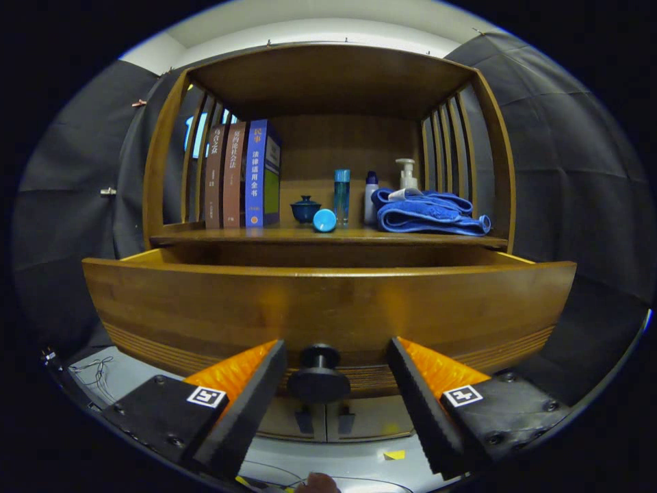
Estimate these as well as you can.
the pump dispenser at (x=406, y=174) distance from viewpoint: 49.0 cm.
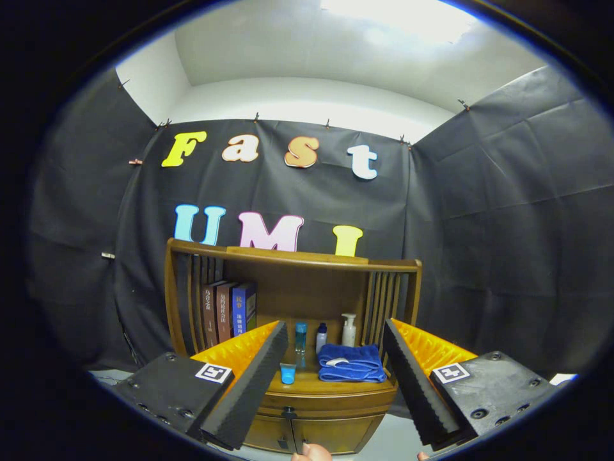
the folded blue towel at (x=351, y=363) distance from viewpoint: 42.8 cm.
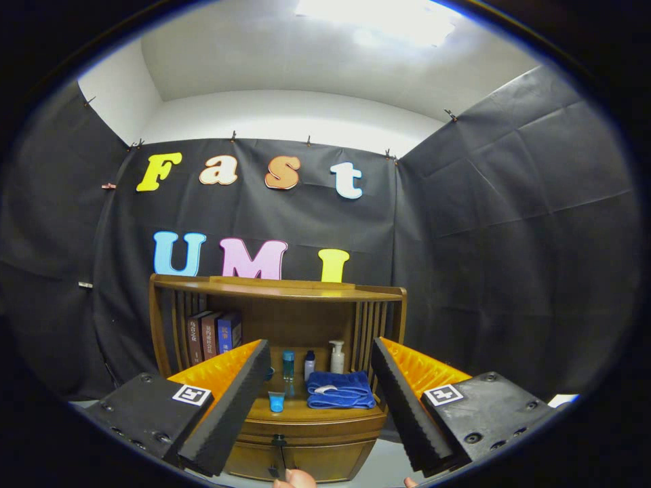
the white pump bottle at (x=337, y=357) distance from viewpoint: 62.7 cm.
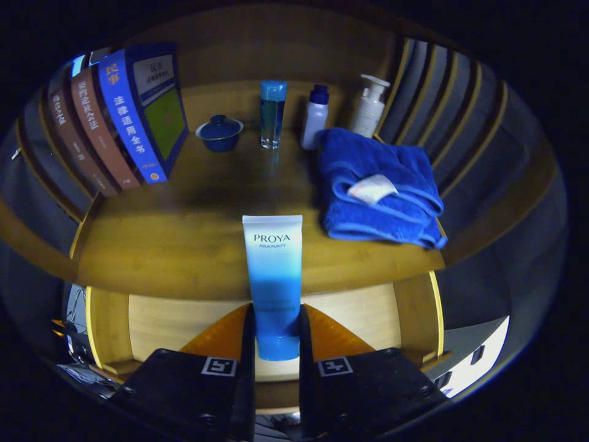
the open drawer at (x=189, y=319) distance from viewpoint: 24.7 cm.
